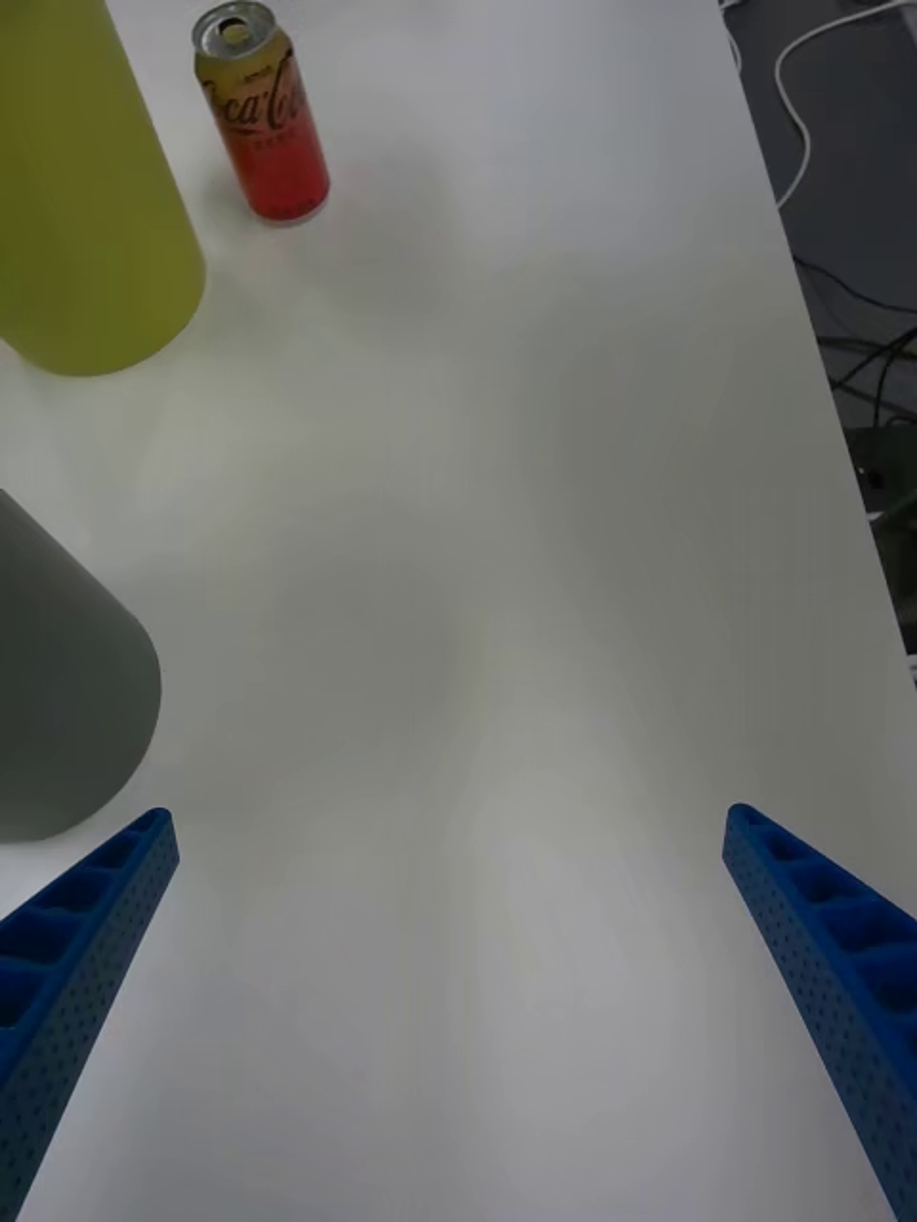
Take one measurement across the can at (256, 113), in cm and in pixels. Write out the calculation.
Real size ≈ 6.2 cm
Opposite edges: (218, 129), (305, 94)
Apparent size = √((305 − 218)² + (129 − 94)²) = 94 px
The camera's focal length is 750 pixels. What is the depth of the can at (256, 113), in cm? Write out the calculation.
Depth = focal length × real size ÷ apparent size = 750 × 6.2 ÷ 94 = 49.5 cm
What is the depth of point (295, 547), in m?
0.463
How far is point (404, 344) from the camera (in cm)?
50.6
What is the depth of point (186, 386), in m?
0.518
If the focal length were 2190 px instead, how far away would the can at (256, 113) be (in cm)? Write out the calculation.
Depth = focal length × real size ÷ apparent size = 2190 × 6.2 ÷ 94 = 144.4 cm
